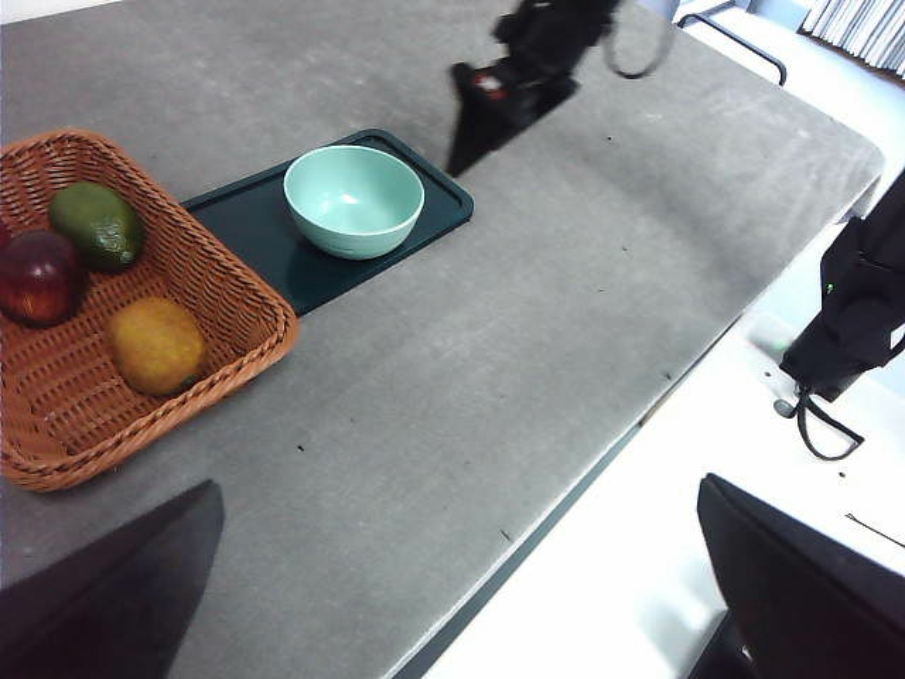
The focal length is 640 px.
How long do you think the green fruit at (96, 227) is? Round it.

Maybe 3 in.

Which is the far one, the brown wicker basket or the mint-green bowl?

The mint-green bowl sits farther back.

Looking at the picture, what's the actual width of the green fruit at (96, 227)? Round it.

I'd put it at 2 in.

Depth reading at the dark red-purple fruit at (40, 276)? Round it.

The dark red-purple fruit at (40, 276) sits about 17 in away.

